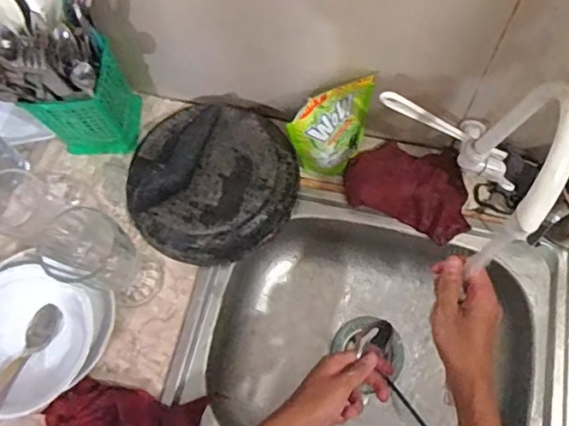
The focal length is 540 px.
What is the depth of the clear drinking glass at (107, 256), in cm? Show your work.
Opposite edges: (43, 231), (163, 280)
Actual size ≈ 15.4 cm
Size in the image = √((163 − 43)² + (280 − 231)²) = 130 px
Depth = focal length × actual size / size in the image = 540 × 15.4 / 130 = 64.0 cm
